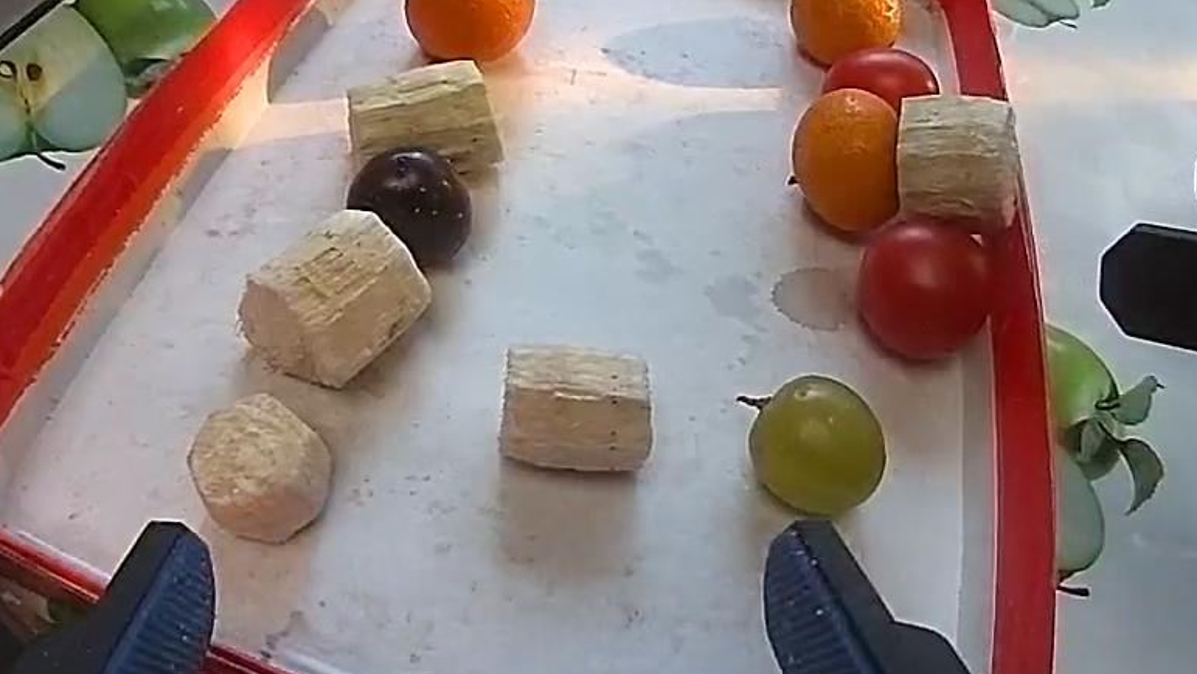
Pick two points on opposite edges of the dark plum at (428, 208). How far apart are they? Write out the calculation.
Actual size ≈ 2.8 cm
Edges: (368, 158), (466, 240)
Size in the image = sqrt((466 - 368)^2 + (240 - 158)^2) = 128 px
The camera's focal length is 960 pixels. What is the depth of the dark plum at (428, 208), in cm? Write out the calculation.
Depth = focal length * actual size / size in the image = 960 * 2.8 / 128 = 21.0 cm
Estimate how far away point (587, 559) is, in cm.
17.6
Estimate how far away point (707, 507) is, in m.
0.184
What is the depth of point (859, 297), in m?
0.208
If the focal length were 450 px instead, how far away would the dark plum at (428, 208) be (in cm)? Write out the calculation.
Depth = focal length * actual size / size in the image = 450 * 2.8 / 128 = 9.8 cm
